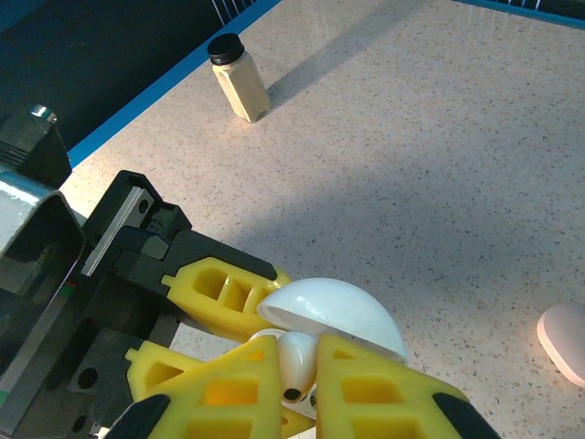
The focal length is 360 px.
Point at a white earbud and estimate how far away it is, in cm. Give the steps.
Position in the image: (297, 347)
Edge pixels: (297, 332), (297, 401)
Apparent size = 401 − 332 = 69 px
True size ≈ 1.7 cm
Depth = focal length × true size ÷ apparent size = 360 × 1.7 ÷ 69 = 8.9 cm
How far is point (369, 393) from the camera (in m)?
0.072
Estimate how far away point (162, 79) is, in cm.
62.6
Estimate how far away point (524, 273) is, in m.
0.305
